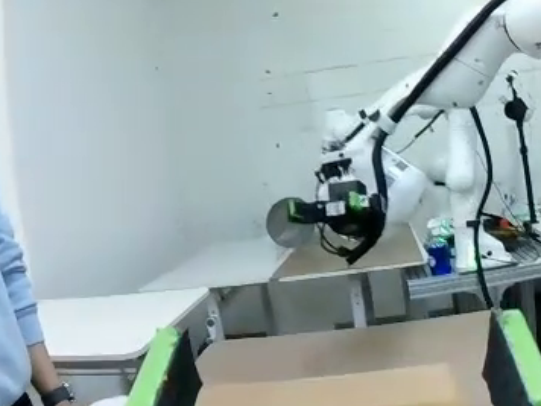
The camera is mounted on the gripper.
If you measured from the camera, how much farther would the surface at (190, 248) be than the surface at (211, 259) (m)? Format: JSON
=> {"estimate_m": 0.52}
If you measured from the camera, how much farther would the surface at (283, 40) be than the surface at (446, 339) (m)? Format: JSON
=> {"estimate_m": 2.35}
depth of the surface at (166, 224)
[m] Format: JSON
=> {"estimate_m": 3.23}
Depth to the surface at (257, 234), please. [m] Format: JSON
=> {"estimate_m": 3.35}
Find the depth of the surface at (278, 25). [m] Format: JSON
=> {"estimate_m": 3.24}
